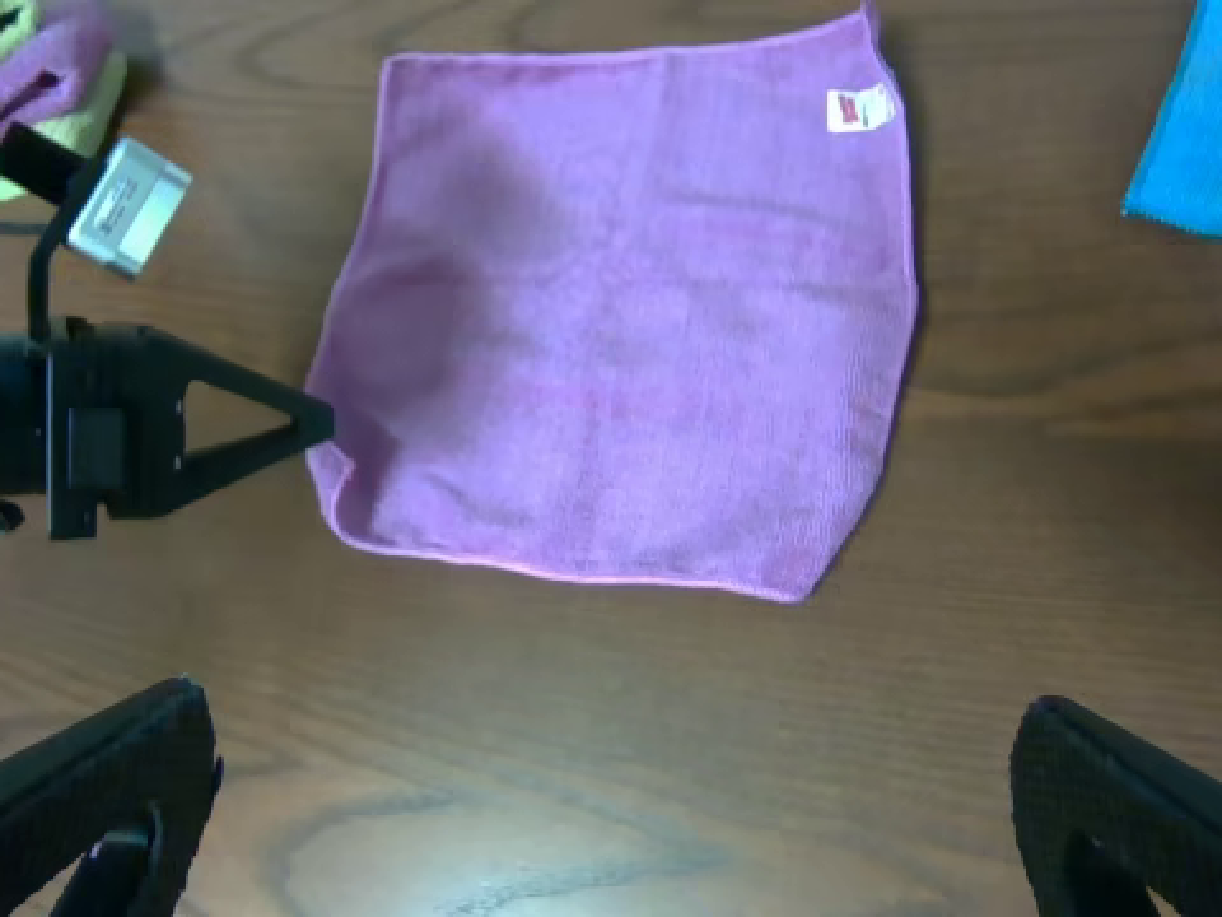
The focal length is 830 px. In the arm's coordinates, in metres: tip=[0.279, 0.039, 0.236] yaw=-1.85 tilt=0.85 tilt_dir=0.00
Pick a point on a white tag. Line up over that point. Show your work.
White tag: at (856, 110)
Where the gripper would land: (805, 779)
Error right in the image ~ 0.048 m
Error up in the image ~ 0.301 m
Image right, in the arm's axes = (cos(yaw), sin(yaw)) = (cos(-1.85), sin(-1.85)) = (-0.276, -0.961)
Image up, in the arm's axes = (-sin(yaw), cos(yaw)) = (0.961, -0.276)
Move = error right * image right + error up * image up = 0.048 * (-0.276, -0.961) + 0.301 * (0.961, -0.276) = (0.276, -0.129) m
Target = tip + move = (0.279, 0.039) + (0.276, -0.129) = (0.555, -0.090) m
Length of the move = sqrt(0.276**2 + (-0.129)**2) = 0.305 m
Already lined up (within 0.02 m)? 0.305 >= 0.02, so no
